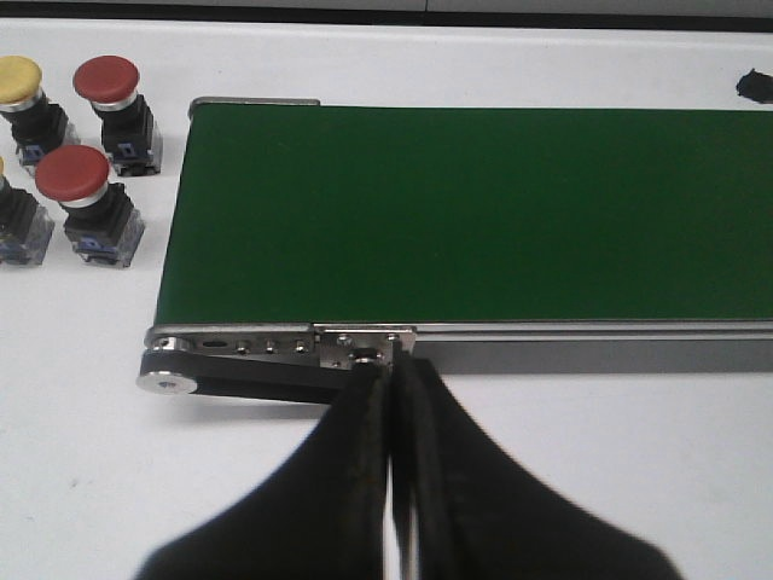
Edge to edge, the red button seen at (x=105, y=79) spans 4cm.
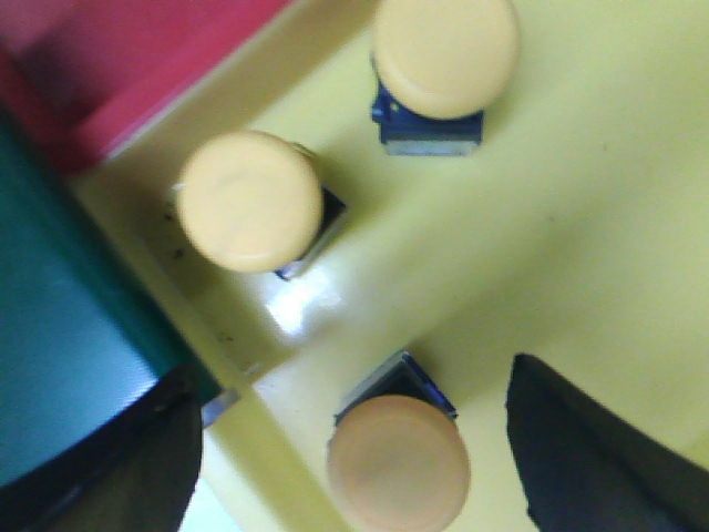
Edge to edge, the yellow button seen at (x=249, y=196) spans 4cm.
